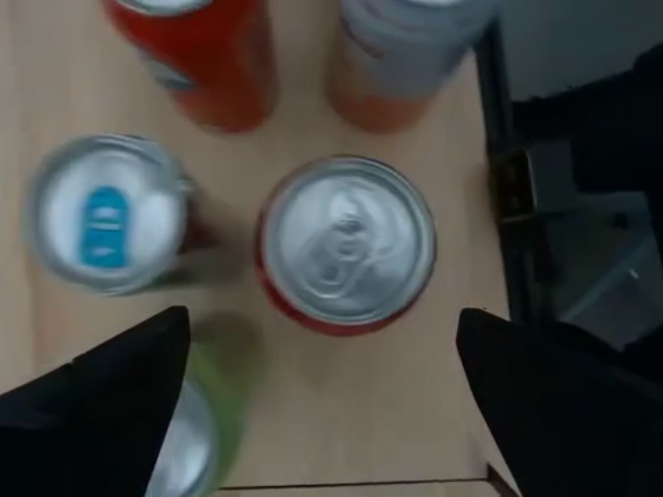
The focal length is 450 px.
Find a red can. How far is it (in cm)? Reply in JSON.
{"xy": [347, 246], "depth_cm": 14.9}
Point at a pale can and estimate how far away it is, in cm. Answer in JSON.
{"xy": [409, 49], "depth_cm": 17.2}
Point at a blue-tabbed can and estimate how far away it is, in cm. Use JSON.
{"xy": [105, 214], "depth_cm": 14.0}
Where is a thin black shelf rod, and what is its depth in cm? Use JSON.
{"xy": [492, 138], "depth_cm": 31.1}
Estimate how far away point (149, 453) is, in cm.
8.5
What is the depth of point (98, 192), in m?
0.141
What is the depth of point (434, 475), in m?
0.262
